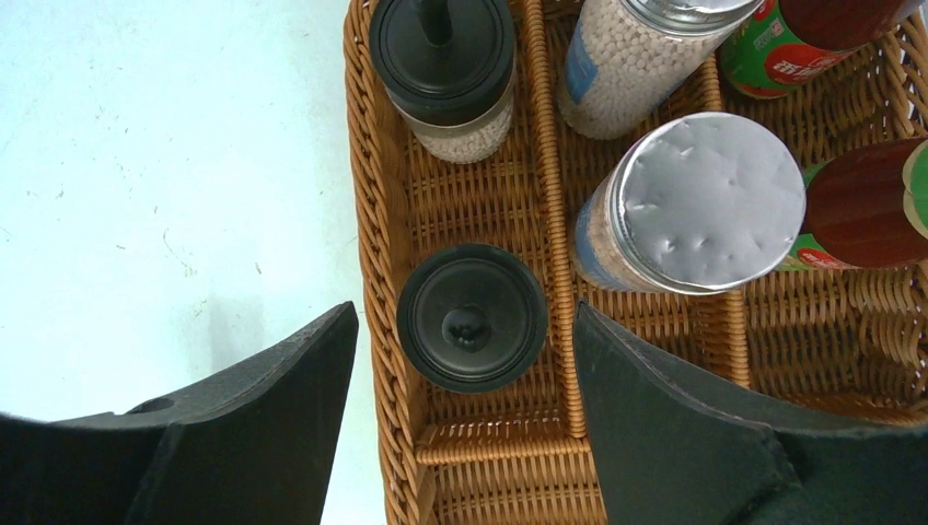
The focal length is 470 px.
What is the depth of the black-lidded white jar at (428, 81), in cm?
20.6
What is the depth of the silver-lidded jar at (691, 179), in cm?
14.7
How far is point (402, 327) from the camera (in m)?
0.19
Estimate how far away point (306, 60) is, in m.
0.33
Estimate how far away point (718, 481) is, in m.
0.07
